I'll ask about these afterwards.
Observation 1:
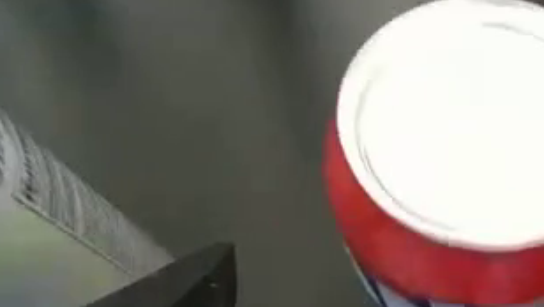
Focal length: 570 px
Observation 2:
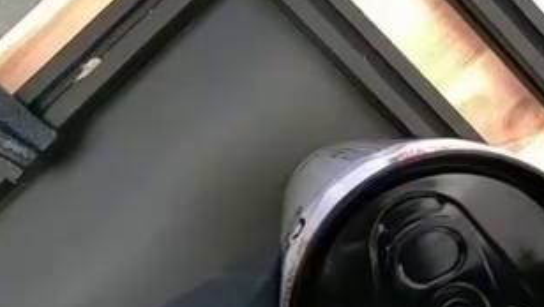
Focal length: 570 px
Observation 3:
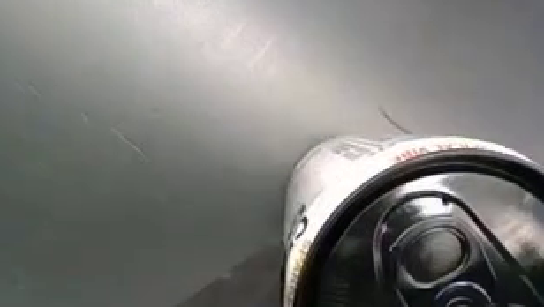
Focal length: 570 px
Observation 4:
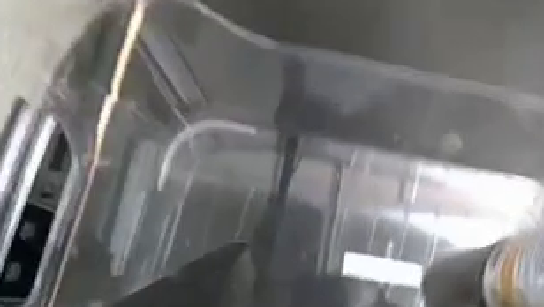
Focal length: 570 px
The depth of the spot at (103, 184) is 0.30m.
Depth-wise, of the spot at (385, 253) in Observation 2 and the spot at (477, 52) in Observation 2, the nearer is the spot at (385, 253) in Observation 2.
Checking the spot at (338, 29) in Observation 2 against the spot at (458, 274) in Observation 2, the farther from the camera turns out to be the spot at (338, 29) in Observation 2.
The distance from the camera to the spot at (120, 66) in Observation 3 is 0.24m.
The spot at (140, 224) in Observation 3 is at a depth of 0.24m.
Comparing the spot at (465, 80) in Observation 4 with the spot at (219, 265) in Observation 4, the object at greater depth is the spot at (465, 80) in Observation 4.
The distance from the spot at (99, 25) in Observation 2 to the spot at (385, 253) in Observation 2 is 0.17m.
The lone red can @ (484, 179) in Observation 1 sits 0.09m from the camera.
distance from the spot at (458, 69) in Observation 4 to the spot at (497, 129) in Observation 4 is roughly 0.04m
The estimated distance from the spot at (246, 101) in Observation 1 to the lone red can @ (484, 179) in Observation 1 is 0.19m.
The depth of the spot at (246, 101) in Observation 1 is 0.28m.
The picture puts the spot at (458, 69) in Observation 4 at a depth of 0.31m.
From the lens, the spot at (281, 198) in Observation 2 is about 0.24m away.
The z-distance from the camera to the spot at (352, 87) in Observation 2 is 0.24m.
